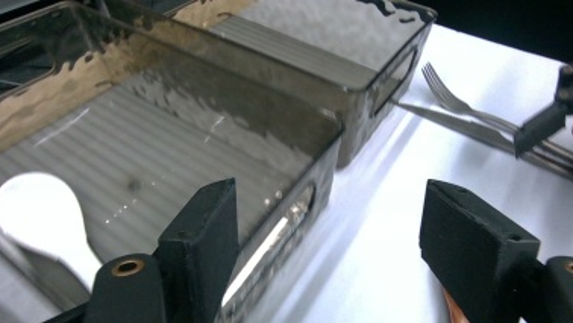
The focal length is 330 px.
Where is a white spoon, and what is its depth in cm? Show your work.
Pixel: (37, 214)
Edges: (36, 251), (73, 196)
Apparent size = √((73 - 36)² + (251 - 196)²) = 66 px
Physical size ≈ 4.0 cm
Distance from the camera = focal length × physical size / apparent size = 330 × 4.0 / 66 = 20.0 cm
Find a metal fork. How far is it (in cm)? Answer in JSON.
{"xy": [563, 155], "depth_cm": 28.1}
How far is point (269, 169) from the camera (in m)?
0.263
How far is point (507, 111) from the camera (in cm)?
32.1
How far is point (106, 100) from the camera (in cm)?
30.2
